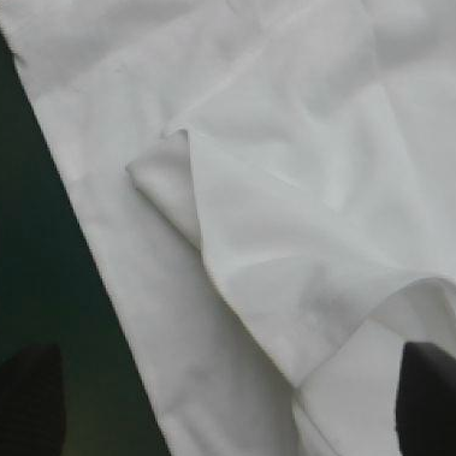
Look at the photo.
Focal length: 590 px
Would the gripper have to move left or right to meet the fabric seen at <379, 149>? Right.
In the wrist camera, up or down from the end effector centerline, how far is the fabric seen at <379, 149>, in millimetres? Up by 8 mm.
Range to the fabric seen at <379, 149>, in millimetres? About 278 mm.
